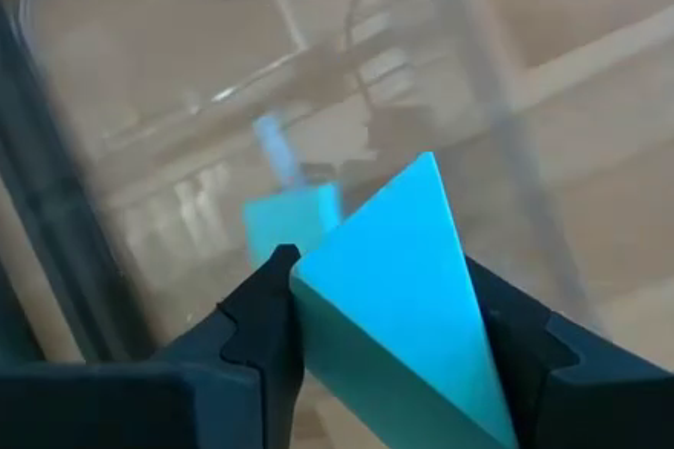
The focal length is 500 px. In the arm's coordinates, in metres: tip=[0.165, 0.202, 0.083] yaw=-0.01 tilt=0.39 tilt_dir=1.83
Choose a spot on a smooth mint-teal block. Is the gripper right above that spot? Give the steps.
Smooth mint-teal block: at (403, 296)
Where the gripper would land: (368, 274)
Offset right in the picture: about 0.006 m
Offset up in the picture: about 0.002 m
Picture right, in the arm's axes = (cos(yaw), sin(yaw)) = (cos(-0.01), sin(-0.01)) = (1.000, -0.010)
Picture up, in the arm's axes = (-sin(yaw), cos(yaw)) = (0.010, 1.000)
Move = offset right * picture right + offset up * picture up = 0.006 * (1.000, -0.010) + 0.002 * (0.010, 1.000) = (0.006, 0.002) m
New position = tip + move = (0.165, 0.202) + (0.006, 0.002) = (0.171, 0.204) m
Distance to move = sqrt(0.006^2 + 0.002^2) = 0.006 m
Lined up (within 0.02 m)? 0.006 < 0.02, so yes
